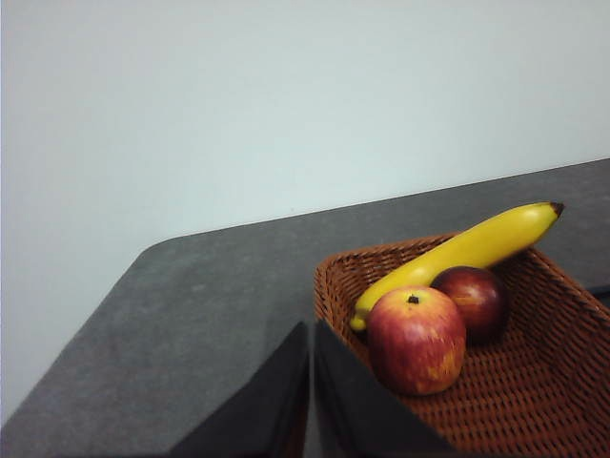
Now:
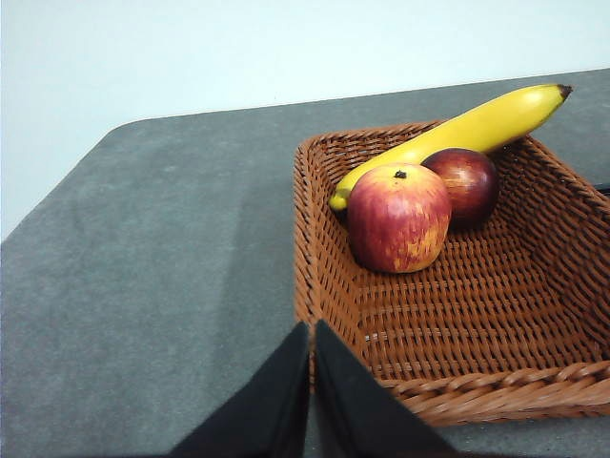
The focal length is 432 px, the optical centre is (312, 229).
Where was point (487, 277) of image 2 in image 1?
[510, 394]
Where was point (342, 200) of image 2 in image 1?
[361, 322]
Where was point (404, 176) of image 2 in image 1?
[417, 301]
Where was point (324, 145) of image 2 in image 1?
[341, 263]
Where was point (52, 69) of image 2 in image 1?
[92, 200]
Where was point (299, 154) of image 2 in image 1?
[318, 276]
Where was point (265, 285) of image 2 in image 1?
hidden
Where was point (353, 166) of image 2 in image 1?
[370, 281]
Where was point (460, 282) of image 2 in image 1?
[484, 401]
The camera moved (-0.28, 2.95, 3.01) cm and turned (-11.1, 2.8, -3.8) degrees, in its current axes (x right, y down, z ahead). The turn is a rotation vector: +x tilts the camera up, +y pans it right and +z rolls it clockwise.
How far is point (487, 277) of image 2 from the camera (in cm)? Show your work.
Same point in image 1: (510, 394)
Lens distortion: small
With the camera's turn undone = (510, 394) rotated by (11.1, -2.8, 3.8) degrees = (467, 312)
Parallax in y = 312 - 277 = 35 px
Pixels from centre = 312 - 229 = 83 px
Depth = (focal length * move down - pixels from centre * move ahead) / parallax = (432 * 2.95 - 83 * 3.01) / 35 = (1274.4 - 249.83) / 35 = 1024.57 / 35 = 29.3 cm
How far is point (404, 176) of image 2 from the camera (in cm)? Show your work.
Same point in image 1: (417, 301)
Lens distortion: small
With the camera's turn undone = (417, 301) rotated by (11.1, -2.8, 3.8) degrees = (391, 222)
Parallax in y = 222 - 176 = 46 px
Pixels from centre = 222 - 229 = -7 px
Depth = (focal length * move down - pixels from centre * move ahead) / parallax = (432 * 2.95 - (-7) * 3.01) / 46 = (1274.4 - (-21.07)) / 46 = 1295.47 / 46 = 28.2 cm
